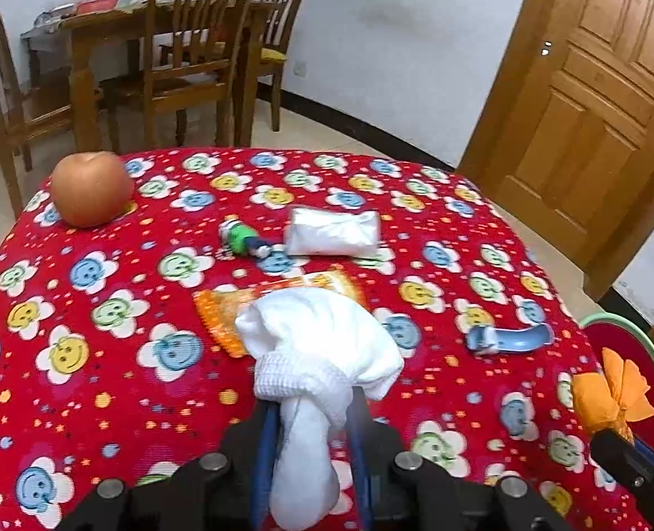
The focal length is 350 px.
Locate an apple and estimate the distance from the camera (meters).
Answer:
[92, 188], 0.227 meters

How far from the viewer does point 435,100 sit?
1524 mm

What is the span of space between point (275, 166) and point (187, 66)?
88.7 cm

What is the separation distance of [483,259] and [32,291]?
1.286 ft

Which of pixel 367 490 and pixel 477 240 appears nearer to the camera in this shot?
pixel 367 490

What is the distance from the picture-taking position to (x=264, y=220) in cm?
28.9

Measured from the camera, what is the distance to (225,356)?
0.188 metres

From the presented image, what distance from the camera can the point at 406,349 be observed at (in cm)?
21.9

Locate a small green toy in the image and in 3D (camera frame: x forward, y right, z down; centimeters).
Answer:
[241,236], at (24.6, -6.1, -2.2)

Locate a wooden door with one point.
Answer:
(614,81)

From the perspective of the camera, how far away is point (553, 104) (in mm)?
1293

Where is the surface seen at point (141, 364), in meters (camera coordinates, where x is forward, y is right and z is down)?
(0.171, -0.106, 0.054)

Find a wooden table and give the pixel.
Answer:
(118, 25)

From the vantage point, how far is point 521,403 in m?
0.201

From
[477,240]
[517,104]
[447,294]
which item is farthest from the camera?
[517,104]

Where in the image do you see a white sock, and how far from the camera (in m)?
[320, 346], 0.109 m

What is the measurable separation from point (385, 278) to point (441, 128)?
1.588m

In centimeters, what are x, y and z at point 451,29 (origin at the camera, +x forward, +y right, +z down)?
(127.4, 57.9, -112.6)

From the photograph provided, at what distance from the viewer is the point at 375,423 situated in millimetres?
90

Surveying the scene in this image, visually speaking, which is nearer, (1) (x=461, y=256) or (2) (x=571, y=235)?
(1) (x=461, y=256)

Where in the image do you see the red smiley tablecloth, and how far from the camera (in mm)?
(95, 385), 154 mm

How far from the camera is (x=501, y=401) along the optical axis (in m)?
0.200

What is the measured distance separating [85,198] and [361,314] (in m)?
0.239
